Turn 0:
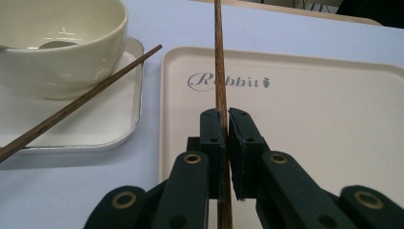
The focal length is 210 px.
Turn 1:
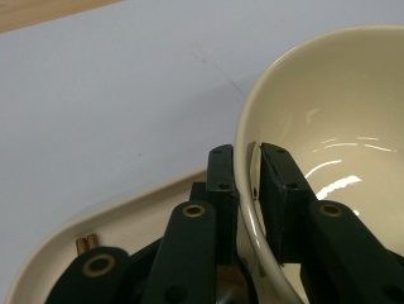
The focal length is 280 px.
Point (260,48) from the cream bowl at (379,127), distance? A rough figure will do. 11 cm
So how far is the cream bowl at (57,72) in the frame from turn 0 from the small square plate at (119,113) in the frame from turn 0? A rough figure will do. 6 cm
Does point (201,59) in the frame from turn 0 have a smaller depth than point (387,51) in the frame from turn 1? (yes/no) No
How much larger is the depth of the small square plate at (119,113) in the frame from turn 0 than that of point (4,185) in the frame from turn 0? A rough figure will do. 5 cm
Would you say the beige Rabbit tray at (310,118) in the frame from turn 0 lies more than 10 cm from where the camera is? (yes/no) Yes
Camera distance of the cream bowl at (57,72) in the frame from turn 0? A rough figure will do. 14 cm
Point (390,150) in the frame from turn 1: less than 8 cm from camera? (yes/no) No
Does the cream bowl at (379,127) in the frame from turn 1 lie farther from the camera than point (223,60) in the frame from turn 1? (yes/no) No
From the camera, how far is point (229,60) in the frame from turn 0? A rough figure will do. 27 cm
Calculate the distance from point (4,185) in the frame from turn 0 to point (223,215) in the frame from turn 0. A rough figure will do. 15 cm
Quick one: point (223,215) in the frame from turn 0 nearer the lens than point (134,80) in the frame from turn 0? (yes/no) Yes
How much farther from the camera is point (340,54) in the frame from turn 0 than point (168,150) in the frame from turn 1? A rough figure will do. 18 cm
